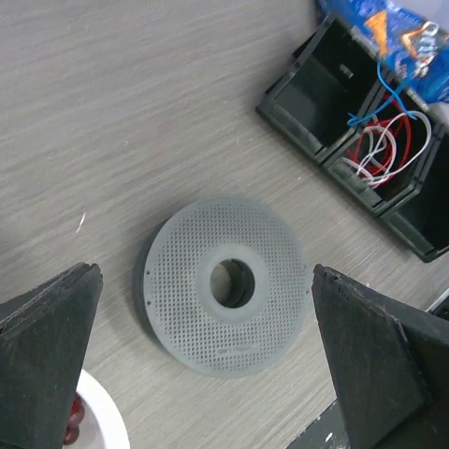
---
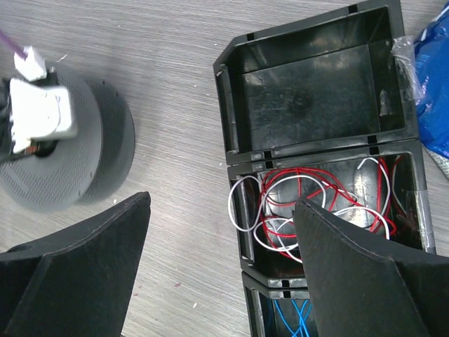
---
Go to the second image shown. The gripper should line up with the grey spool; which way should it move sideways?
left
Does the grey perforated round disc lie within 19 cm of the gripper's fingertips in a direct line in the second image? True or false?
false
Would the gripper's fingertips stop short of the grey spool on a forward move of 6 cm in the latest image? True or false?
true
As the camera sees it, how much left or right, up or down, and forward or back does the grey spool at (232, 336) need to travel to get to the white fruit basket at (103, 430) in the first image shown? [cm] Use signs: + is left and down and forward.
+9.9, +2.8, -13.1
